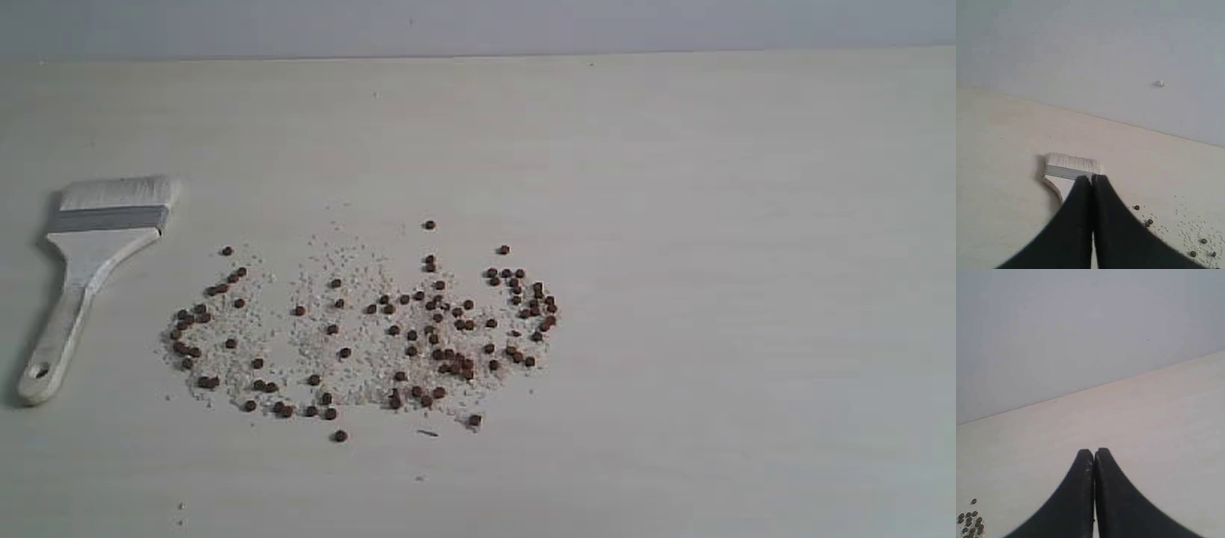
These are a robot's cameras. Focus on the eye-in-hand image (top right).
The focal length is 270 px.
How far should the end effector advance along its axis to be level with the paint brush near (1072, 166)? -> approximately 34.2 cm
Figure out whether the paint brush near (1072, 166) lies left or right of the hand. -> left
